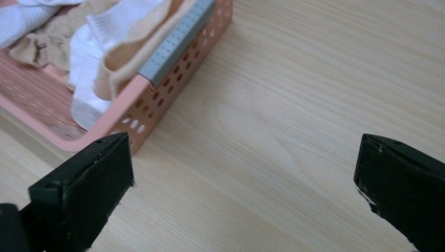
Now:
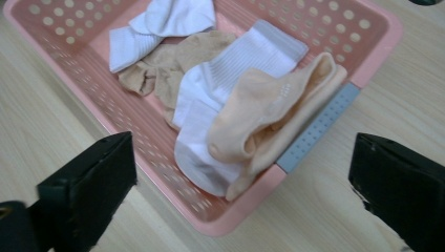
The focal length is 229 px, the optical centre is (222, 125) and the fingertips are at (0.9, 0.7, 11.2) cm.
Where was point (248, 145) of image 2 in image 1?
[111, 63]
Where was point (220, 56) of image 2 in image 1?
[109, 11]
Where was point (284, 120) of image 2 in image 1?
[148, 38]
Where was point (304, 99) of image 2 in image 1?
[167, 19]
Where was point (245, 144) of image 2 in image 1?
[105, 60]
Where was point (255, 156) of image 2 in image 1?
[117, 71]
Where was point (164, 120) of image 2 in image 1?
[64, 86]
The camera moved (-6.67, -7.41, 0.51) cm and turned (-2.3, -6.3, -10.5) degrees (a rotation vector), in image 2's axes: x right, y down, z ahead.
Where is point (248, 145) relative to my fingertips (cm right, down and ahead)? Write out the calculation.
In image 1: (111, 63)
Lens distortion: small
Without the rotation = (111, 63) rotated by (2.3, 6.3, 10.5) degrees = (153, 39)
Shift in y = 39 - 145 = -106 px
Pixels from centre = 39 - 125 = -86 px
Depth = (focal length * move down - pixels from centre * move ahead) / shift = (229 * (-7.41) - (-86) * 0.51) / (-106) = (-1696.89 - (-43.86)) / (-106) = -1653.03 / (-106) = 15.6 cm
Right of the camera = (x - centre x) * depth / focal length = (248 - 222) * 15.6 / 229 = 1.8 cm
Down from the camera = (y - centre y) * depth / focal length = (145 - 125) * 15.6 / 229 = 1.4 cm
Offset = (right, down, depth) - fingertips = (1.8, 1.4, 15.6) - (0.9, 0.7, 11.2) = (0.9, 0.7, 4.4) cm
Between the fingers? no
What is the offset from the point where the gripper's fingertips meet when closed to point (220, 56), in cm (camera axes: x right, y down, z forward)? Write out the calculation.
In image 1: (109, 11)
Lens distortion: small
Without the rotation = (109, 11) rotated by (2.3, 6.3, 10.5) degrees = (159, -12)
Shift in y = -12 - 56 = -68 px
Pixels from centre = -12 - 125 = -137 px
Depth = (focal length * move down - pixels from centre * move ahead) / shift = (229 * (-7.41) - (-137) * 0.51) / (-68) = (-1696.89 - (-69.87)) / (-68) = -1627.02 / (-68) = 23.9 cm
Right of the camera = (x - centre x) * depth / focal length = (220 - 222) * 23.9 / 229 = -0.2 cm
Down from the camera = (y - centre y) * depth / focal length = (56 - 125) * 23.9 / 229 = -7.2 cm
Offset = (right, down, depth) - fingertips = (-0.2, -7.2, 23.9) - (0.9, 0.7, 11.2) = (-1.1, -7.9, 12.7) cm
Between the fingers? no
